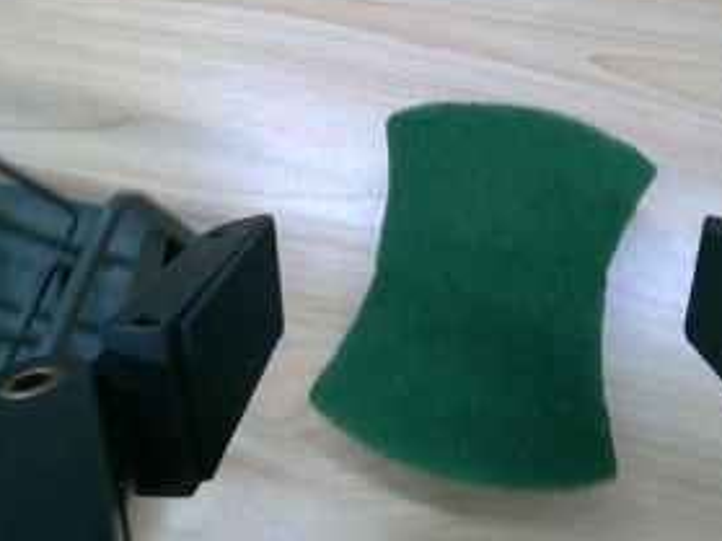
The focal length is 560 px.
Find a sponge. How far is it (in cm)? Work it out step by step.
Pixel: (495, 291)
Opposite edges: (458, 479), (504, 106)
Size in pixels = √((504 − 458)² + (479 − 106)²) = 376 px
Actual size ≈ 9.9 cm
Depth = focal length × actual size / size in pixels = 560 × 9.9 / 376 = 14.7 cm
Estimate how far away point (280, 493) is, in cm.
15.7
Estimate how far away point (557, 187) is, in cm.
15.1
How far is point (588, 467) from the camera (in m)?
0.13
